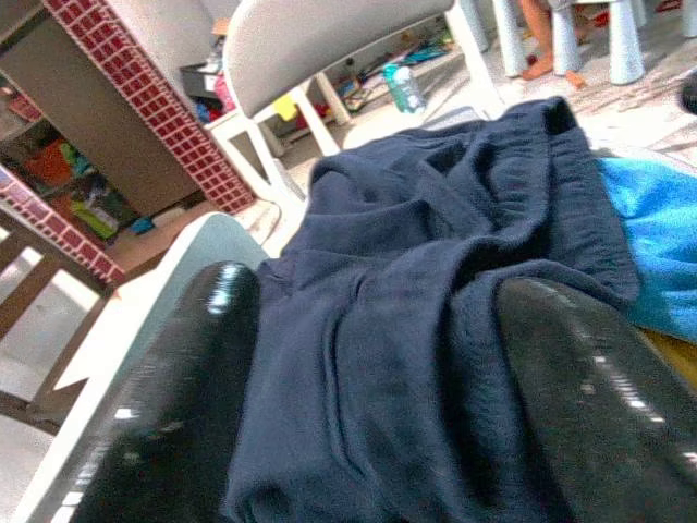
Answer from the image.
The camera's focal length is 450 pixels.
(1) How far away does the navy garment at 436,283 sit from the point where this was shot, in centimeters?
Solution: 13.6 cm
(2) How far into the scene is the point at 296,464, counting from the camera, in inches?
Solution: 5.9 in
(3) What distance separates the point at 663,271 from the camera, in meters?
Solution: 0.161 m
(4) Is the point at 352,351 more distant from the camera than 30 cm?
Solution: no
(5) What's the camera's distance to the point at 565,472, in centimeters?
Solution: 7.3 cm
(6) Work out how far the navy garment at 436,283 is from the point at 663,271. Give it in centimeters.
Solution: 9.4 cm
